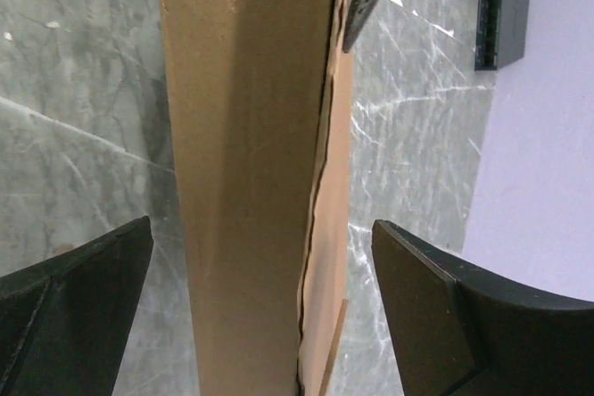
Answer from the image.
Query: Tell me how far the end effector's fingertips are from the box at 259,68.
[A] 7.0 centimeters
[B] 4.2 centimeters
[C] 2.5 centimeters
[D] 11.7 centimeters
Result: [A]
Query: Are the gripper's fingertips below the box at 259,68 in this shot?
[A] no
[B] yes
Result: [B]
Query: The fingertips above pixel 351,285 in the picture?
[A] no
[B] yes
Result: [B]
